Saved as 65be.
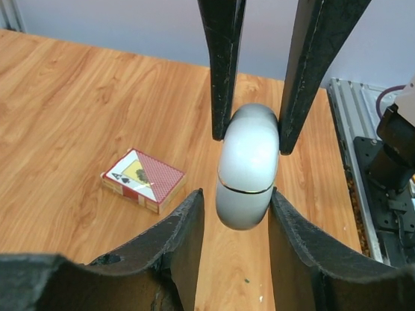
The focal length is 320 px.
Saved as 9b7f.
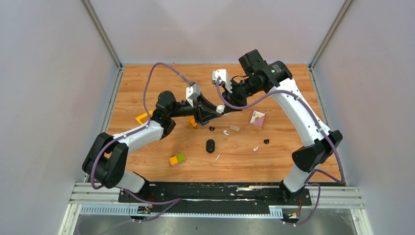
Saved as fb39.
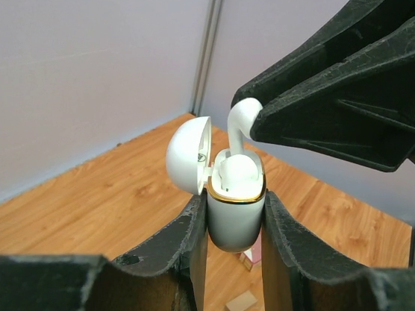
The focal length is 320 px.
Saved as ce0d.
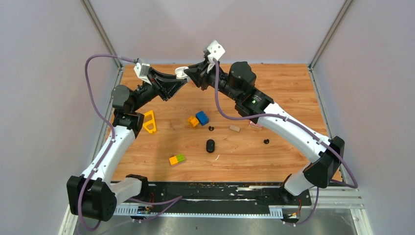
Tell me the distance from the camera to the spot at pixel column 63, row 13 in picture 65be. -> The depth is 0.730 m.
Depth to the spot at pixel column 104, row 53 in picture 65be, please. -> Close to 0.695 m.
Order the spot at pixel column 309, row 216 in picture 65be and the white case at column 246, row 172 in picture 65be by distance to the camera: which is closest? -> The closer one is the white case at column 246, row 172 in picture 65be.
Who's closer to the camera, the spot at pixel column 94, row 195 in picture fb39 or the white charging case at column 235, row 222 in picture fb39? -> The white charging case at column 235, row 222 in picture fb39, by the look of it.
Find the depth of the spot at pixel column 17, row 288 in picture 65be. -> Roughly 0.034 m.
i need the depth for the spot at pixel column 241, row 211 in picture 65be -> Roughly 0.119 m.
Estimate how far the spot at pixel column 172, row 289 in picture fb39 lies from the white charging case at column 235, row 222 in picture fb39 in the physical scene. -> It comes to 0.063 m.
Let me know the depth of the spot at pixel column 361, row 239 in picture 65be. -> I'd estimate 0.435 m.
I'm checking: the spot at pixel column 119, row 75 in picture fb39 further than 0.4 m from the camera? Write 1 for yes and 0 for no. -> 1
